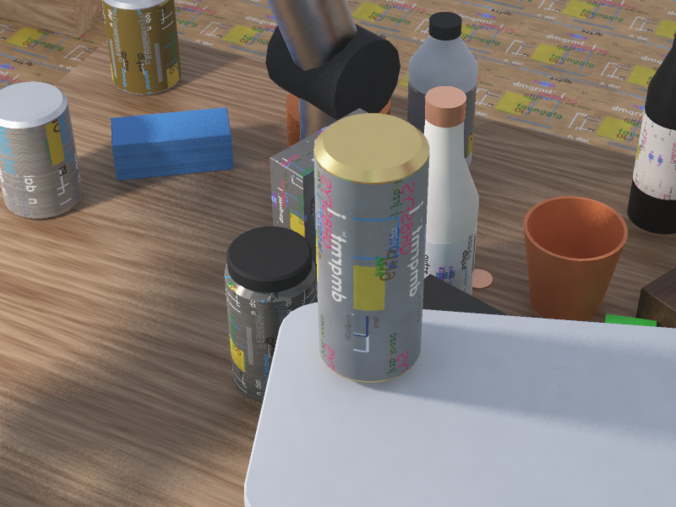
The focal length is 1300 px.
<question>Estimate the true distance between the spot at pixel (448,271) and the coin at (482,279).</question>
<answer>roughly 12.7 cm</answer>
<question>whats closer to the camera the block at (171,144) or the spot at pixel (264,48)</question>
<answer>the block at (171,144)</answer>
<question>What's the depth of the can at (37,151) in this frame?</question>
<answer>roughly 117.3 cm</answer>
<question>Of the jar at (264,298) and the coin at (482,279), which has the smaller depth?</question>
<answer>the jar</answer>
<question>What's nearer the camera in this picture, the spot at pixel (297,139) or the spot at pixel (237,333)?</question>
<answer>the spot at pixel (237,333)</answer>
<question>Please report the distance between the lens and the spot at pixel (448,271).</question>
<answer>roughly 103.1 cm</answer>
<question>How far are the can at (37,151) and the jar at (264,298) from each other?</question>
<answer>roughly 32.5 cm</answer>
